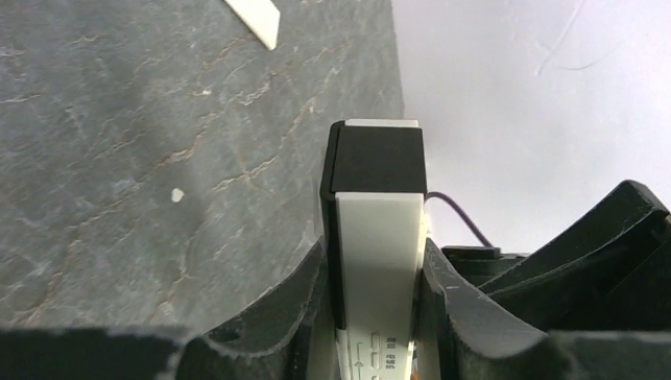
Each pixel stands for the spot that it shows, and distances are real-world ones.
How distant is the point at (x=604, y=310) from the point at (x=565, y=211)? 0.550 m
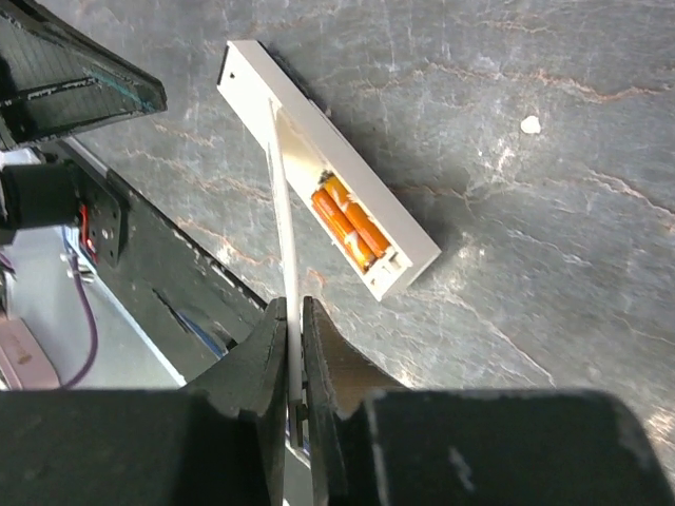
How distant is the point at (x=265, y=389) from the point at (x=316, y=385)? 0.010 m
